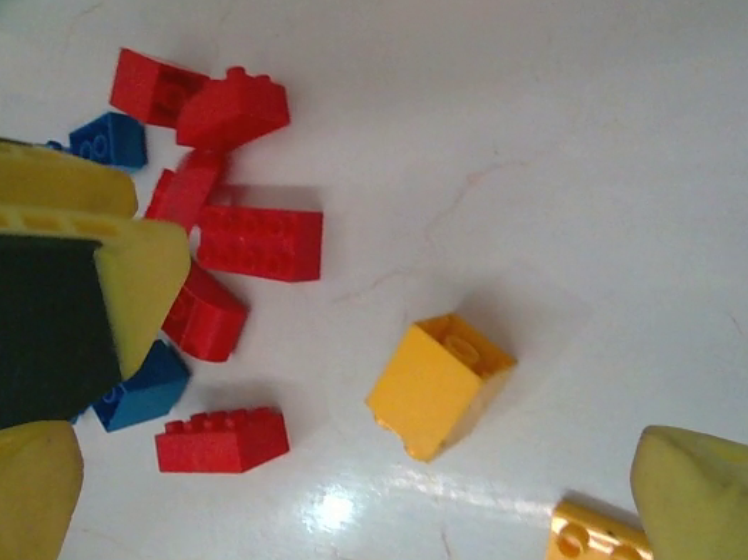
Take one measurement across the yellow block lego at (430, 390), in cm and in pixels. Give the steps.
Actual size ≈ 4.7 cm
Endpoints: (398, 433), (476, 332)
Size in the image = √((476 - 398)² + (433 - 332)²) = 128 px
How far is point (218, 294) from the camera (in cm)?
28.4
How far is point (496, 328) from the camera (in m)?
0.21
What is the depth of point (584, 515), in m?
0.18
